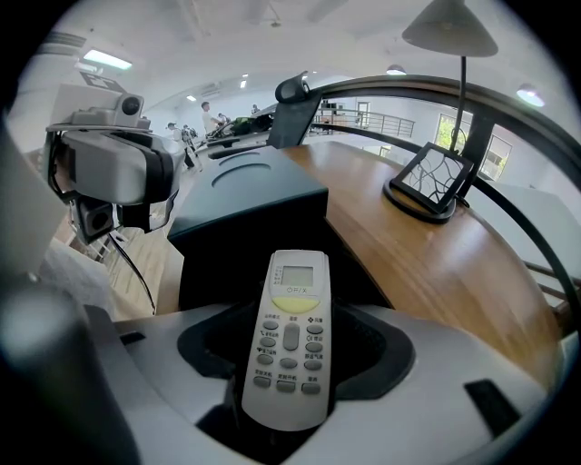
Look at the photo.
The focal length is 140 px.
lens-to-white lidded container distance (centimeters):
not in this picture
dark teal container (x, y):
[250, 204]
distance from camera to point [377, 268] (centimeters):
13.4
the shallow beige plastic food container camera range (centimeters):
not visible
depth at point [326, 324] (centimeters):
7.8
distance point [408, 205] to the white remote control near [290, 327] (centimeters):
24.3
